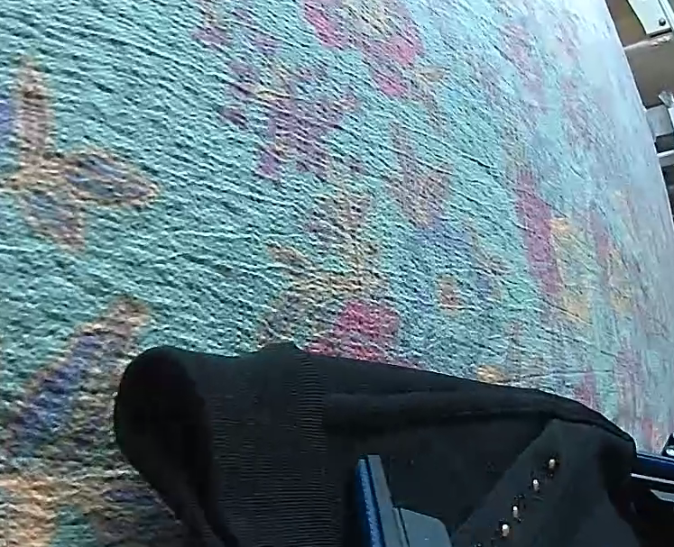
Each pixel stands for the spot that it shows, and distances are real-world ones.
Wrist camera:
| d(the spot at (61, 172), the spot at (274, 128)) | 63 millimeters. |
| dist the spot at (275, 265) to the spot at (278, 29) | 77 millimeters. |
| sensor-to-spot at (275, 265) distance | 131 millimeters. |
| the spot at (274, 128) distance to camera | 143 millimeters. |
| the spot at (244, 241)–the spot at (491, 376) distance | 121 millimeters. |
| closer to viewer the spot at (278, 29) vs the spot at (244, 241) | The spot at (244, 241). |
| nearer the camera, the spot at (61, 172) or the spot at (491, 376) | The spot at (61, 172). |
